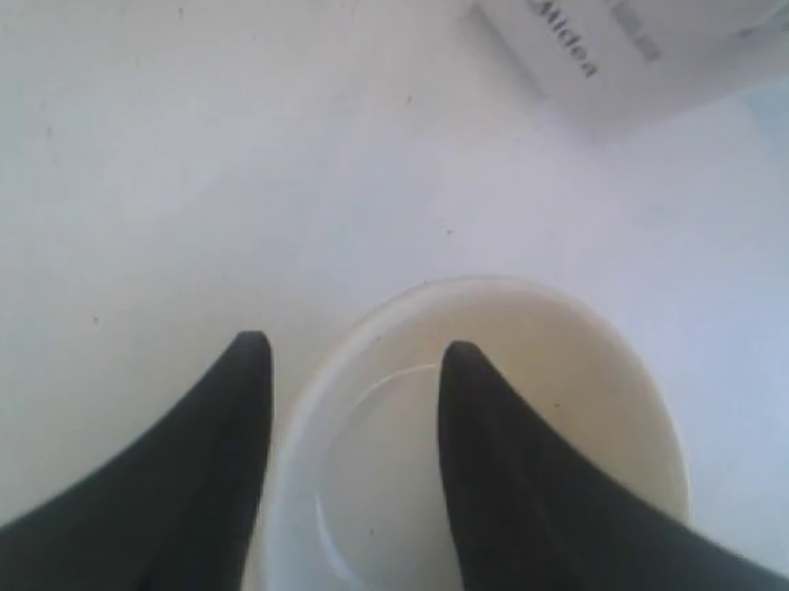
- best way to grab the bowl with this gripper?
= Pinch the rim gently, keep it level
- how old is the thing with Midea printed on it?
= Can't tell its age from a photo.
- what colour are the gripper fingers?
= The gripper fingers are black.
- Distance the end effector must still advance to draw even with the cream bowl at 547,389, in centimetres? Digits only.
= 9.3
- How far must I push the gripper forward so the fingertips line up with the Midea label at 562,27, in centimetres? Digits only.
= 13.0
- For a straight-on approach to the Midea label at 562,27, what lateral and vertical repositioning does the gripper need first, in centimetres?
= right 6.4 and up 6.2
